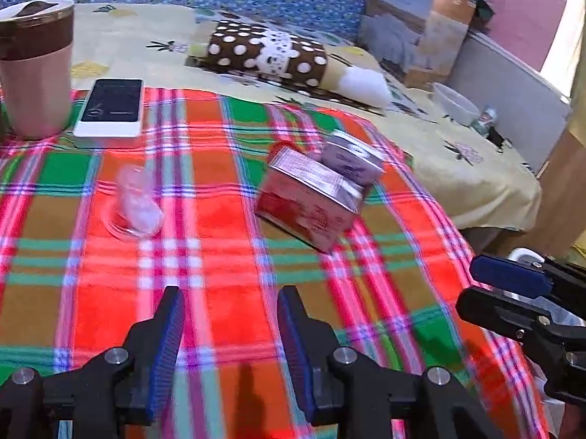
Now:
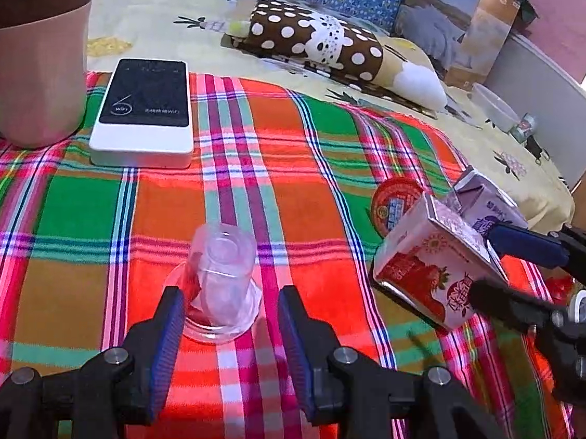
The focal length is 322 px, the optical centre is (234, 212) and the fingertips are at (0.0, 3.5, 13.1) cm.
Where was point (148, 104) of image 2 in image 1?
[113, 108]
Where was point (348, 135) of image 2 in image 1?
[259, 121]
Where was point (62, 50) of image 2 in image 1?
[55, 75]
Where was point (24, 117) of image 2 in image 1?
[29, 119]
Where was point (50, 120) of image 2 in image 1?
[47, 121]
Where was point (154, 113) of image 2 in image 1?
[117, 114]
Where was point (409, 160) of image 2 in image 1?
[312, 136]
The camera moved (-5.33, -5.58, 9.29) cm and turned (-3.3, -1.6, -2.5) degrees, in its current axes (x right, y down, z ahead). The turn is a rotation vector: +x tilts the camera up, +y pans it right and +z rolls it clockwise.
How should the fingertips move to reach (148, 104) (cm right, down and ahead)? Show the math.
Match in image 1: (113, 108)
Lens distortion: too large to triangulate
Depth by eye ≈ 22.2 cm
Right of the camera ≈ -6.3 cm
Down from the camera ≈ -8.0 cm
From the fingertips = (right, down, depth) - fingertips = (-6.3, -8.0, 22.2) - (0.0, 3.5, 13.1) = (-6.3, -11.5, 9.1) cm
Between the fingers? no
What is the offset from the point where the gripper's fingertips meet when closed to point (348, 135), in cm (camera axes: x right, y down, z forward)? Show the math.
Match in image 1: (259, 121)
Lens distortion: too large to triangulate
Depth by eye ≈ 25.5 cm
Right of the camera ≈ 9.7 cm
Down from the camera ≈ -6.6 cm
From the fingertips = (right, down, depth) - fingertips = (9.7, -6.6, 25.5) - (0.0, 3.5, 13.1) = (9.7, -10.1, 12.4) cm
Between the fingers? no
